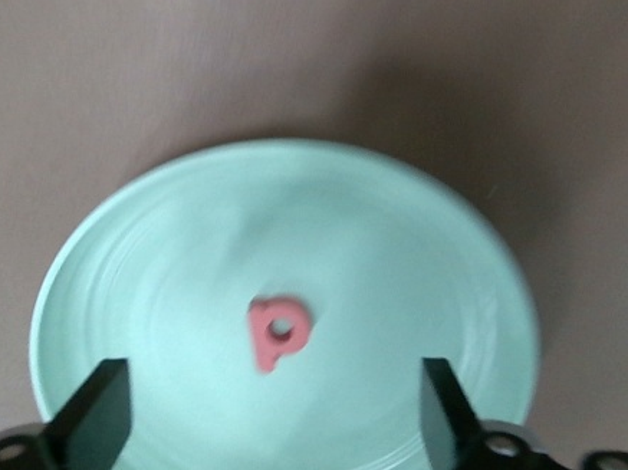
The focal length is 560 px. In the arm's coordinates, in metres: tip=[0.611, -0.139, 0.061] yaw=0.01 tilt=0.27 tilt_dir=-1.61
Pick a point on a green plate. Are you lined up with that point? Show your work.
Green plate: at (401, 275)
Going straight down, the gripper lands at: (287, 264)
Error right in the picture: about 0.045 m
Error up in the picture: about -0.004 m
Picture right, in the arm's axes = (cos(yaw), sin(yaw)) = (cos(0.01), sin(0.01)) = (1.000, 0.010)
Picture up, in the arm's axes = (-sin(yaw), cos(yaw)) = (-0.010, 1.000)
Move = error right * picture right + error up * picture up = 0.045 * (1.000, 0.010) + (-0.004) * (-0.010, 1.000) = (0.045, -0.004) m
Goal = tip + move = (0.611, -0.139) + (0.045, -0.004) = (0.656, -0.143) m
Length of the move = sqrt(0.045^2 + (-0.004)^2) = 0.045 m
Lined up (within 0.02 m)? 0.045 >= 0.02, so no
